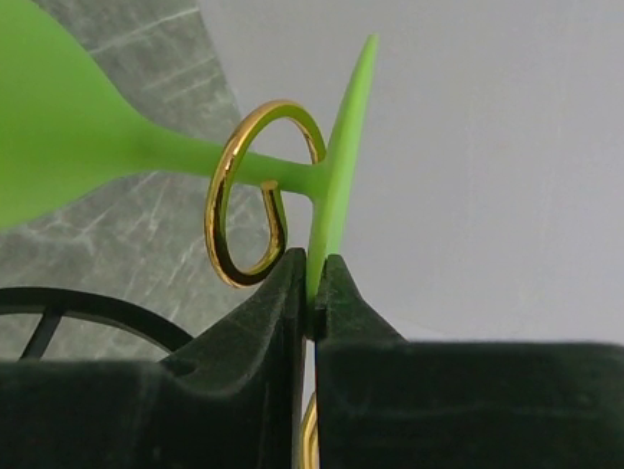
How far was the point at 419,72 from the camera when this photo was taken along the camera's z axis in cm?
41.4

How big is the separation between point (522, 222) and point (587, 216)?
0.179 feet

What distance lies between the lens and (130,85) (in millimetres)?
421

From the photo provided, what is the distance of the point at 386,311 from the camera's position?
0.684 m

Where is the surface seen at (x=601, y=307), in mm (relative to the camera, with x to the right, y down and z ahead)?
(263, 66, 506)

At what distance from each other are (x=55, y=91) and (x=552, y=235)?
1.413 feet

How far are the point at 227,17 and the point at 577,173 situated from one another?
0.304 metres

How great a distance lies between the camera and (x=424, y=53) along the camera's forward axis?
39.9cm

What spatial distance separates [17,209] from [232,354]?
3.39 inches

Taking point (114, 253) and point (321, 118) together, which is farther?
point (321, 118)

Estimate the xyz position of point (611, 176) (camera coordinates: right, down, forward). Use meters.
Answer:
(0.219, -0.042, 0.400)

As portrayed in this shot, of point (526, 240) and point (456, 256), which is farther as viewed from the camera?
point (456, 256)

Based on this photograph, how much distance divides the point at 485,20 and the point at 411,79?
0.078 meters

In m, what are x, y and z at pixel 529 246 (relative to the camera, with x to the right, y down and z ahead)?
(0.193, 0.011, 0.495)

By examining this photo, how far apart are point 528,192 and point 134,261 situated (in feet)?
1.074

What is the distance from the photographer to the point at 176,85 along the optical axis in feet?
1.524

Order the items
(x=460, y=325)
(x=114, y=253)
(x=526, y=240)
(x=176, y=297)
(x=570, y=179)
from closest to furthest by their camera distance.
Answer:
(x=570, y=179) < (x=114, y=253) < (x=526, y=240) < (x=176, y=297) < (x=460, y=325)

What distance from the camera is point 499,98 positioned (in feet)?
1.306

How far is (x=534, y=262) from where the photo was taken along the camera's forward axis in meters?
0.506

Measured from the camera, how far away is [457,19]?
36.5 centimetres

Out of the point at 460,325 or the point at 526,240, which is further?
the point at 460,325

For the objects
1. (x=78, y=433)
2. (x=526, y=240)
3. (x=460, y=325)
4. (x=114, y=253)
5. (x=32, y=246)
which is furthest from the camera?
(x=460, y=325)

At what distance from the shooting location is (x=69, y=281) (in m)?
0.420
